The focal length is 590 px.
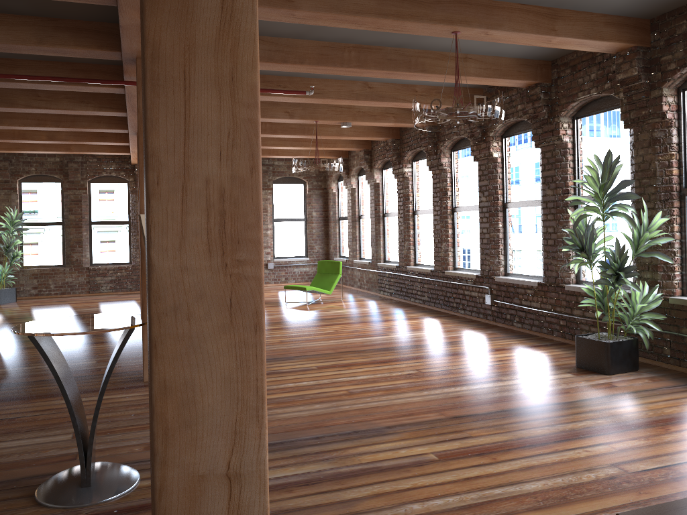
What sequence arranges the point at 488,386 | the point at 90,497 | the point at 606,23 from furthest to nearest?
the point at 606,23 > the point at 488,386 > the point at 90,497

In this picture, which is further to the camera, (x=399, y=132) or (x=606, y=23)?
(x=399, y=132)

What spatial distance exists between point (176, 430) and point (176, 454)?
6 cm

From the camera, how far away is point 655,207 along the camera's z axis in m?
5.84

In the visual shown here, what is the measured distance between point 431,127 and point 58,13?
3.51 meters

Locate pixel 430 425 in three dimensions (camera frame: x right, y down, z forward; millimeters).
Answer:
(617, 1388, 4219)

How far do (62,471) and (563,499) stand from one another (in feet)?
9.02

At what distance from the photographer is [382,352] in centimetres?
676

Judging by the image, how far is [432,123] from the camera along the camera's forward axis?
18.4 ft

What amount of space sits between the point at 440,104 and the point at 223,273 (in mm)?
3736

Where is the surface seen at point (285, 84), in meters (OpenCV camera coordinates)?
(-0.74, -1.87, 7.61)

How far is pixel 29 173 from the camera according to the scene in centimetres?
1356

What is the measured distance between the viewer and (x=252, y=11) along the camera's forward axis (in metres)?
1.56

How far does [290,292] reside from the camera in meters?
13.7

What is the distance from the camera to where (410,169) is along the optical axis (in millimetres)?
11277

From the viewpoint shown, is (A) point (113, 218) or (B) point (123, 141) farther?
(A) point (113, 218)

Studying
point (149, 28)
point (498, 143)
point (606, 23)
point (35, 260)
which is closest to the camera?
point (149, 28)

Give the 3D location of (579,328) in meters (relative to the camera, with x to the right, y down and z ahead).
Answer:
(2.73, 1.14, 6.87)

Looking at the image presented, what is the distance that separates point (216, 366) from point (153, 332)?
0.18 metres

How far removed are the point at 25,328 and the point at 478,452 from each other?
8.91 ft

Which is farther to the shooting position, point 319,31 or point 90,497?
point 319,31

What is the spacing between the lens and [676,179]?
5.73 metres

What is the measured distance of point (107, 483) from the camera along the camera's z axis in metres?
3.20
